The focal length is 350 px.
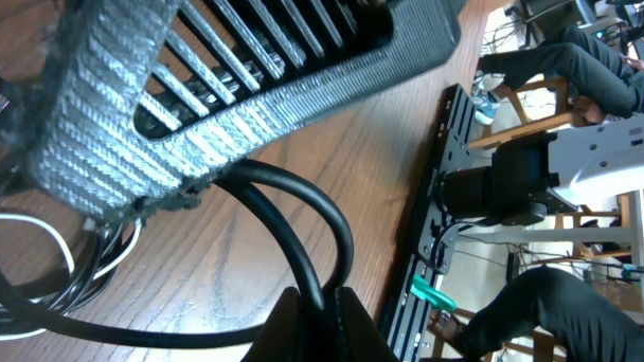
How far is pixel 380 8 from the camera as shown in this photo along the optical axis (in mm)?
61

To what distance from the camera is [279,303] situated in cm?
8.0

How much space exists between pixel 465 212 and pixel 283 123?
0.401 metres

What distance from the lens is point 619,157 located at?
288 millimetres

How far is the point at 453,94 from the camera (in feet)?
1.777

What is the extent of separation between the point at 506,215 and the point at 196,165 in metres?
0.385

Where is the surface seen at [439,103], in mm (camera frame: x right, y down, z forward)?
(183, -122, 539)

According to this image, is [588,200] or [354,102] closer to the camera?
[354,102]

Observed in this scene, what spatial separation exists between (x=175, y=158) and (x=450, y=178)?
0.419 m

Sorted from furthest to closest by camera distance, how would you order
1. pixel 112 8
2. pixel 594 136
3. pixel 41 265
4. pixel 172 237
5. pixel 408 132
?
pixel 408 132 → pixel 594 136 → pixel 172 237 → pixel 41 265 → pixel 112 8

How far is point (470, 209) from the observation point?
410 millimetres

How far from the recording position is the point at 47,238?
0.211m

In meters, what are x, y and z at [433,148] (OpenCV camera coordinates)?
(0.160, -0.046, 0.494)

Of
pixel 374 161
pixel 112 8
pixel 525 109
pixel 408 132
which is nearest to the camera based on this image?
pixel 112 8

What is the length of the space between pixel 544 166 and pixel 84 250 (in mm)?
393

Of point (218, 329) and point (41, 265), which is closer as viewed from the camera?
point (41, 265)

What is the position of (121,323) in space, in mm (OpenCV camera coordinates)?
(-135, 96, 228)

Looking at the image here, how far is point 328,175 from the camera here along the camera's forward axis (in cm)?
36.8

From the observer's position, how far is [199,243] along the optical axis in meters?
0.270

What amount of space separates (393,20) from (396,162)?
39.4 centimetres

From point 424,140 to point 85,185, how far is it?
1.588 ft

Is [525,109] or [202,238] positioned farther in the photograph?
[525,109]

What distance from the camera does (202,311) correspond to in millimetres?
263
